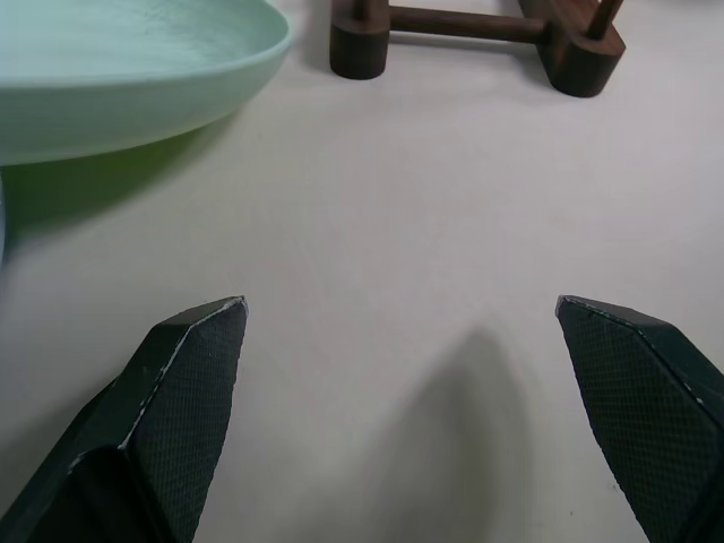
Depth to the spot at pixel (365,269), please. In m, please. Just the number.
0.124
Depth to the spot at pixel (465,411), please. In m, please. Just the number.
0.103
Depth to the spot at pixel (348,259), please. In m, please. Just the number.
0.126
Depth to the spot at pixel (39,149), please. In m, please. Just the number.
0.087
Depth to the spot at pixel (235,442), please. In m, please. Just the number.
0.092
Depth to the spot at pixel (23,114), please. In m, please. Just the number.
0.077
